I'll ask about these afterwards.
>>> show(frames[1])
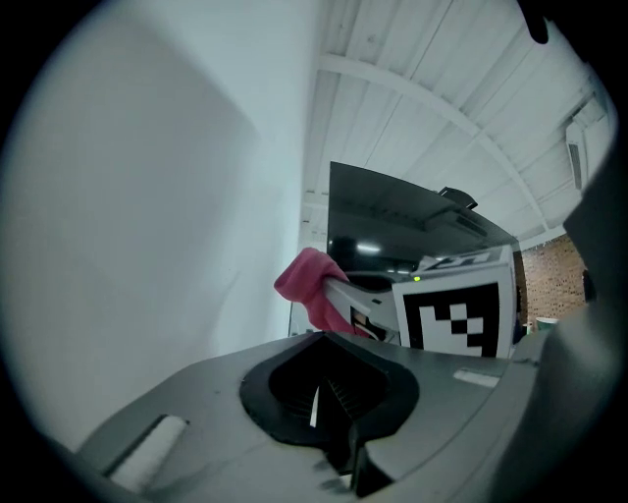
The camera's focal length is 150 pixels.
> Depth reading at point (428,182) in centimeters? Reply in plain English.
The z-distance from the camera to point (428,182) is 161 cm.
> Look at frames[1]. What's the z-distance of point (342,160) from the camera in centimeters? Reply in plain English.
The estimated depth of point (342,160) from the camera is 156 cm.
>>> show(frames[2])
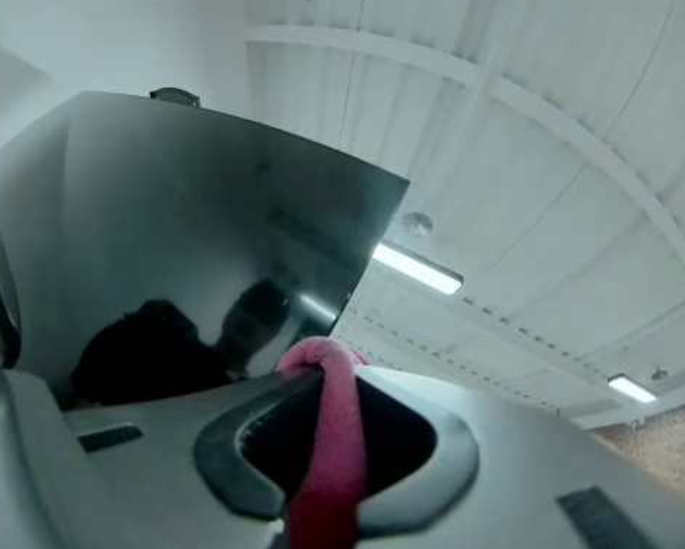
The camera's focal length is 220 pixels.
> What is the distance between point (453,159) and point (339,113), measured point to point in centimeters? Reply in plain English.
A string stretched from point (453,159) to point (339,113) would measure 81 cm.
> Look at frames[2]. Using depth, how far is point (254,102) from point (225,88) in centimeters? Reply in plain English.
The segment joining point (254,102) and point (225,88) has a length of 31 cm.
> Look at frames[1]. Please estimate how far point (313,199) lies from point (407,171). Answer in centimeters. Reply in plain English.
The vector from point (313,199) to point (407,171) has a length of 140 cm.
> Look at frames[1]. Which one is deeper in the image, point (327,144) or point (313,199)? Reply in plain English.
Seen from the camera, of point (313,199) and point (327,144) the further one is point (313,199).
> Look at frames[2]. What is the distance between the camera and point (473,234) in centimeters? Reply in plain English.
The z-distance from the camera to point (473,234) is 149 cm.
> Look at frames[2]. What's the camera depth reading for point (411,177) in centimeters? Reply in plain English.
Point (411,177) sits 140 cm from the camera.
